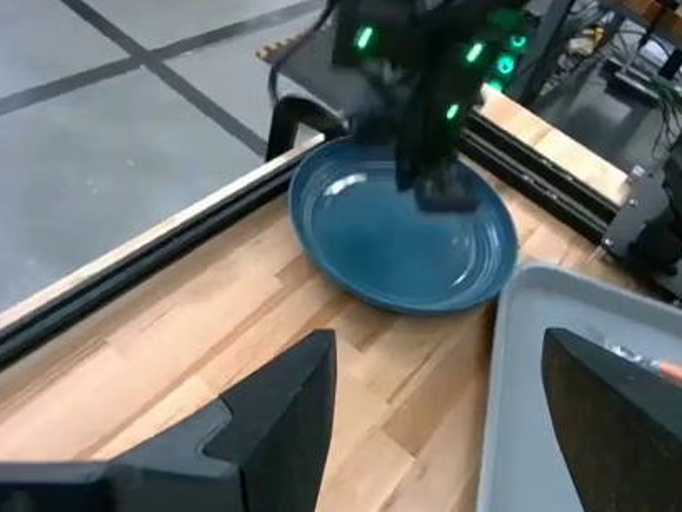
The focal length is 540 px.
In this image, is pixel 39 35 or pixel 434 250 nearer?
pixel 434 250

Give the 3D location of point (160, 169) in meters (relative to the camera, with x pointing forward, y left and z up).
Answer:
(1.828, 0.580, 0.282)

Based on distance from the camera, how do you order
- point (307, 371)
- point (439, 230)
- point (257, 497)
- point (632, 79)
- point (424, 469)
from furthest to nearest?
point (632, 79) → point (439, 230) → point (424, 469) → point (307, 371) → point (257, 497)

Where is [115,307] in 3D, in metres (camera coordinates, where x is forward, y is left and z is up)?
(0.475, 0.188, -0.044)

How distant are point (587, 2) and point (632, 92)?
0.736 metres

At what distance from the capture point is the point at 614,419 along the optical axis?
75 mm

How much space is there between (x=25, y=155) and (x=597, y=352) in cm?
198.0

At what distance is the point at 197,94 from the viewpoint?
6.931 ft

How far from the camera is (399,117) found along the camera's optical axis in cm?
45.5

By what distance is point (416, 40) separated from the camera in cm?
39.3

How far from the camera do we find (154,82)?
2.110m

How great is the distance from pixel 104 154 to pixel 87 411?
158.0 cm

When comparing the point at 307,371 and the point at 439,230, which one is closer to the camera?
the point at 307,371

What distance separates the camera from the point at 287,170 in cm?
60.5

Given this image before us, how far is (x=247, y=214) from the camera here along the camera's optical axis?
56.8 cm

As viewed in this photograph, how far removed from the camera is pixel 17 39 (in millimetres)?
2112

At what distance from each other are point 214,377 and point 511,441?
0.259m

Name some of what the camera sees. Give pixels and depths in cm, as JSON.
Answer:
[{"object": "plate", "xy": [362, 240], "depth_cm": 57.4}]
